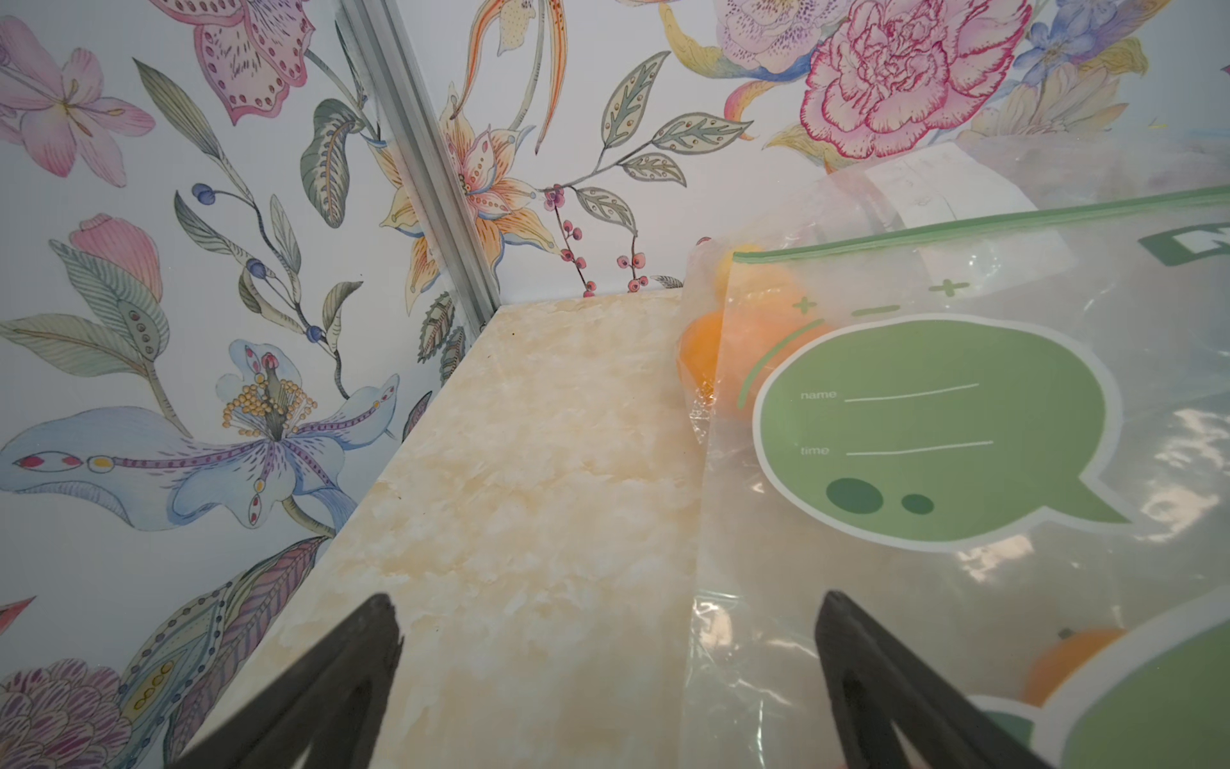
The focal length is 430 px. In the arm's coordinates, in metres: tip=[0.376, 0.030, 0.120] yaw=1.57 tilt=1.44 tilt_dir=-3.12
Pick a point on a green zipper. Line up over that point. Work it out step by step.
Green zipper: pixel (998, 223)
Going straight down, the gripper lands: below the picture
Offset right in the picture ≈ 0.186 m
Offset up in the picture ≈ 0.152 m
Picture right, in the arm's axes = (cos(yaw), sin(yaw)) = (cos(1.57), sin(1.57)) = (0.001, 1.000)
Picture up, in the arm's axes = (-sin(yaw), cos(yaw)) = (-1.000, 0.001)
Move = offset right × picture right + offset up × picture up = 0.186 × (0.001, 1.000) + 0.152 × (-1.000, 0.001) = (-0.152, 0.186) m
Target = tip + move = (0.376, 0.030) + (-0.152, 0.186) = (0.224, 0.216) m
Length of the move = √((-0.152)² + 0.186²) = 0.240 m
Lined up before the move (within 0.02 m)? 0.240 ≥ 0.02, so no
